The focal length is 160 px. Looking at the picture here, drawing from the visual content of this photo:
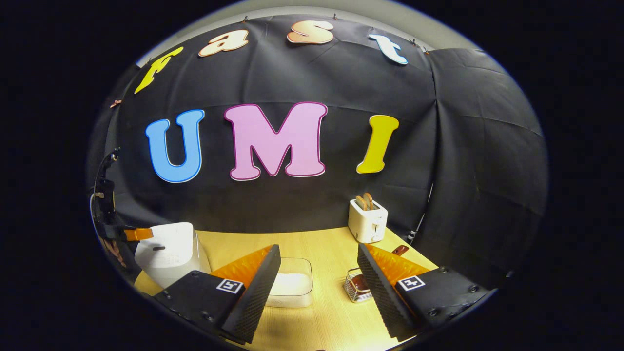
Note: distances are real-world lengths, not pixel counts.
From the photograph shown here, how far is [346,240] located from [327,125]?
1.830 feet

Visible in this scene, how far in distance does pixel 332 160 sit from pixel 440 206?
618 mm

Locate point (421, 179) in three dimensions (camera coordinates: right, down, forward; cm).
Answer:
(58.3, -0.9, 69.8)

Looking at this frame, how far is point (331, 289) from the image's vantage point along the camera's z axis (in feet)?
1.219

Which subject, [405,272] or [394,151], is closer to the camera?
[405,272]

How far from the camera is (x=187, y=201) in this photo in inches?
20.90

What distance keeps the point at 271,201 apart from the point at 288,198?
7.2cm

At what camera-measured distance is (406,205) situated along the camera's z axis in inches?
29.29

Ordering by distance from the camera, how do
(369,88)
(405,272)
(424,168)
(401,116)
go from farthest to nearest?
(424,168)
(401,116)
(369,88)
(405,272)

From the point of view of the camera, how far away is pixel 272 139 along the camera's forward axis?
50.3 cm

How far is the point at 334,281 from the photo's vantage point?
0.412m

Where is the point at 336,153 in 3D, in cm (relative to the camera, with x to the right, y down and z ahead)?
(9.2, -12.1, 59.9)

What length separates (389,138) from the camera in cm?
63.7

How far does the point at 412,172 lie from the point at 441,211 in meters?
0.287

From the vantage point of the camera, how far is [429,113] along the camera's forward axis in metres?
0.610

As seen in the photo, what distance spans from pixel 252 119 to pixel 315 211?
0.500 metres

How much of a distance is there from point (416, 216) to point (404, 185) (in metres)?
0.244

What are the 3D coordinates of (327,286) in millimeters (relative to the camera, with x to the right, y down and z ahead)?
(45, 380, 388)

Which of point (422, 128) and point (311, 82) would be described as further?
point (422, 128)

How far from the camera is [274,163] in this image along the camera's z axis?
0.540 metres

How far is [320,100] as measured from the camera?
1.619ft

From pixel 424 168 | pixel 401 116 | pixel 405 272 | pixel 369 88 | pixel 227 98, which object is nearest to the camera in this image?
pixel 405 272

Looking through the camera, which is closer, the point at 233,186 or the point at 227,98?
the point at 227,98
